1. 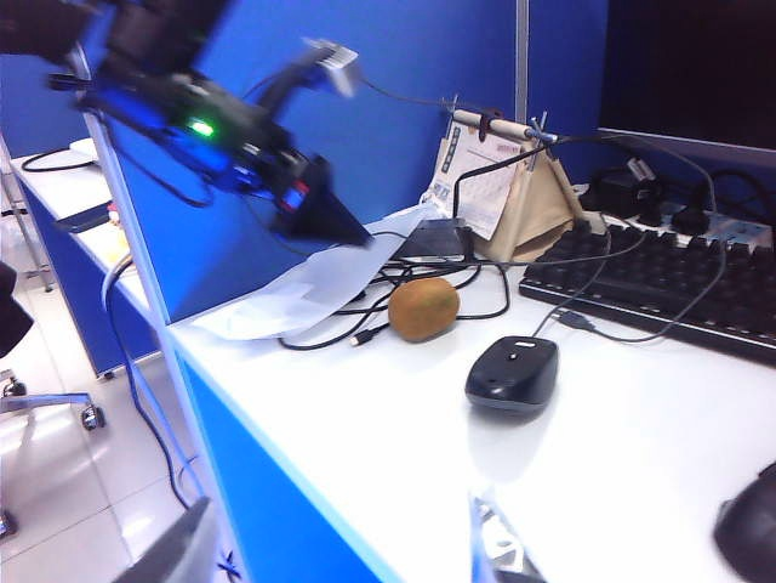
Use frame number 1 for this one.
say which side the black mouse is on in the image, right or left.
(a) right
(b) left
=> (a)
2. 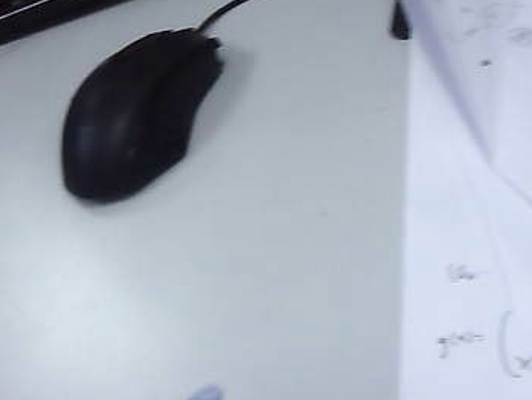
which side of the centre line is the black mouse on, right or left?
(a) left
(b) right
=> (a)
